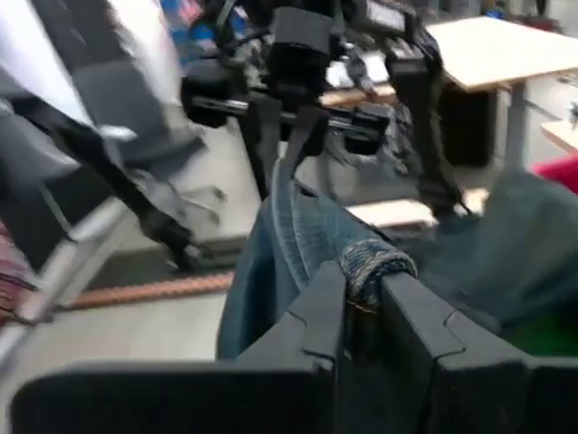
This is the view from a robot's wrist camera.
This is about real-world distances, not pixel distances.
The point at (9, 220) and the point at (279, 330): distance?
2.88 m

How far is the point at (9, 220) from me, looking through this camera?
2.43 m

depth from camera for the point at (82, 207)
2.83 m

